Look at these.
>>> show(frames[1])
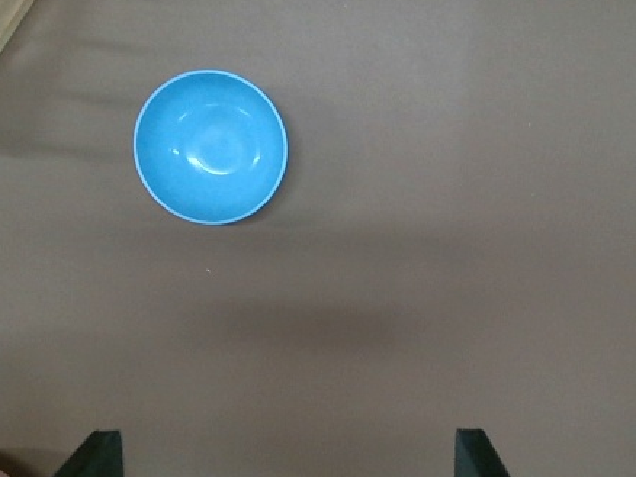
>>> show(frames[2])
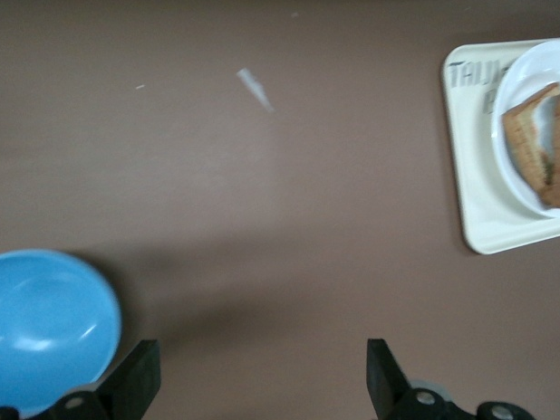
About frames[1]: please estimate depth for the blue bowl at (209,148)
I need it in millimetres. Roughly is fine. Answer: Approximately 529 millimeters
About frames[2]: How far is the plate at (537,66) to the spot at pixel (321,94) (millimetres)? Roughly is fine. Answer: Approximately 306 millimeters
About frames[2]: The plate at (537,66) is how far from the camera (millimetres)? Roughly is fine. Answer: Approximately 455 millimeters
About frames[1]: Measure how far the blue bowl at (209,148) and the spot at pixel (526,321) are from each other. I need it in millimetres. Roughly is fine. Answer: Approximately 360 millimeters
